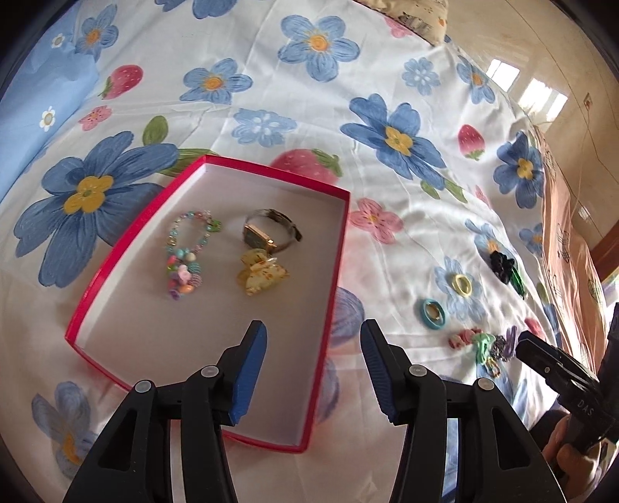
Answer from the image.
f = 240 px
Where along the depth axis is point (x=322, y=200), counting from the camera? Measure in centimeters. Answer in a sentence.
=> From the viewpoint of this photo, point (x=322, y=200) is 30.5 cm away.
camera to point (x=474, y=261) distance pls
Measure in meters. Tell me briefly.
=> The distance between the lens and point (x=474, y=261) is 0.341 m.
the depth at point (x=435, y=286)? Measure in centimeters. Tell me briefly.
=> The range from the camera to point (x=435, y=286) is 28.3 cm.
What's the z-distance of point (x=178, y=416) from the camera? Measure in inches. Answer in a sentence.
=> Seen from the camera, point (x=178, y=416) lies at a depth of 2.4 in.
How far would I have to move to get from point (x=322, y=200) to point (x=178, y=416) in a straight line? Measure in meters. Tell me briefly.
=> The distance of point (x=322, y=200) from point (x=178, y=416) is about 0.286 m.
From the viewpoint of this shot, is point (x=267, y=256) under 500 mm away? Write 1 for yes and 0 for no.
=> 1
